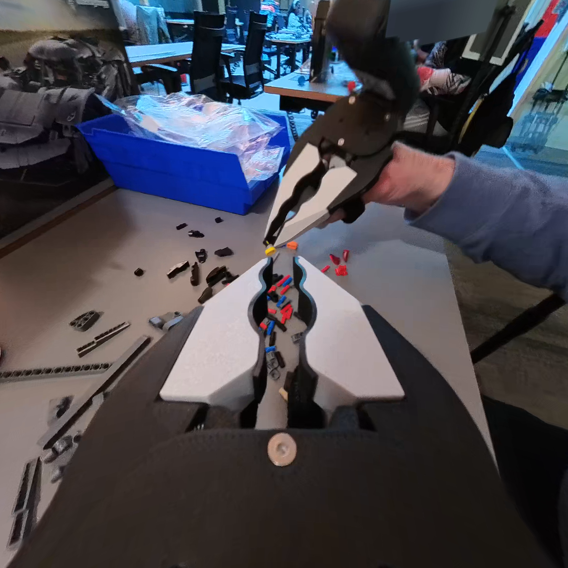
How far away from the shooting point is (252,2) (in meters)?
4.756

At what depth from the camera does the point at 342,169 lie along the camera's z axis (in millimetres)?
220

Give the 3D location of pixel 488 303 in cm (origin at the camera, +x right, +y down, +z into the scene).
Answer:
(110.8, 10.8, 128.8)

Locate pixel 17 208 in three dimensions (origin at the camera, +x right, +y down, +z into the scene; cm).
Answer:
(-39.0, -11.1, 34.9)

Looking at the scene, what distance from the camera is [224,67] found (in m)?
2.717

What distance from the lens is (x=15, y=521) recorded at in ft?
0.497

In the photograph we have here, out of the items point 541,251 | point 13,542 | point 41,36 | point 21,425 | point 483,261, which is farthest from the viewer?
point 41,36

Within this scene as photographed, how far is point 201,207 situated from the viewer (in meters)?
0.418

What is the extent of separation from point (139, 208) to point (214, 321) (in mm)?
414

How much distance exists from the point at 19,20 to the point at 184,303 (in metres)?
0.428

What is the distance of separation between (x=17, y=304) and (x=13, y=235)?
15.2cm

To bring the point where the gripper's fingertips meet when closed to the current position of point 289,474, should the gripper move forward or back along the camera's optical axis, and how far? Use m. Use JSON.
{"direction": "back", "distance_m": 0.106}

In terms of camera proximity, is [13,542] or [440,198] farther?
[440,198]

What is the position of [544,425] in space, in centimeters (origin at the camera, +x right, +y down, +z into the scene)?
(36.8, 20.0, 33.6)

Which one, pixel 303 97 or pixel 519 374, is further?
pixel 303 97

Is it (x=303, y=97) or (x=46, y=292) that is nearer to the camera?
(x=46, y=292)

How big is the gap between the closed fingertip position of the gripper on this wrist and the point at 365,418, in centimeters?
10.6

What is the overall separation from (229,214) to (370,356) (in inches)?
14.97

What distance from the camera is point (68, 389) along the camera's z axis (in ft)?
0.688

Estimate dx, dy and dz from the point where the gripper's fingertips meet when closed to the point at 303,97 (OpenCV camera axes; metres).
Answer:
(0.107, -0.985, 1.125)

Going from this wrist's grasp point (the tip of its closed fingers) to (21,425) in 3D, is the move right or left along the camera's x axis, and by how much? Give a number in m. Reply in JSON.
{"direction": "left", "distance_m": 0.210}

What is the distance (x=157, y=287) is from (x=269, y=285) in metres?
0.219

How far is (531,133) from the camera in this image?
2925 mm

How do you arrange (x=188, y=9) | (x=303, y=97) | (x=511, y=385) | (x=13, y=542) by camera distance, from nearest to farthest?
(x=13, y=542) < (x=511, y=385) < (x=303, y=97) < (x=188, y=9)

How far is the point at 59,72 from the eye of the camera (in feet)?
1.179

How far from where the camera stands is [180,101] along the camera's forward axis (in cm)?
45.8

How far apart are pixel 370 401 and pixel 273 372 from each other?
0.569 ft
